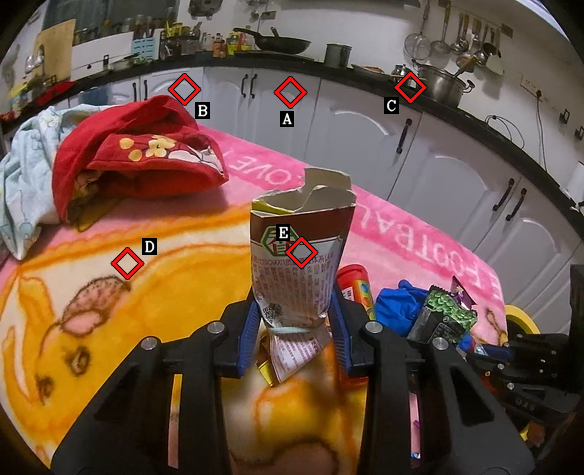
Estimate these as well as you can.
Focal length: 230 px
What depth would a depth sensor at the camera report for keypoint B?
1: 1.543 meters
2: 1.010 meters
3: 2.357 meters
2
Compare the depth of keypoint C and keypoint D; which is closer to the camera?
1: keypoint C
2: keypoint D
2
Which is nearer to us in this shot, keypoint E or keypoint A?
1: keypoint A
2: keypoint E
2
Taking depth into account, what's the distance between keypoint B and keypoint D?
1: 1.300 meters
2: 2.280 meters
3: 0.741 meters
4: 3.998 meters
1
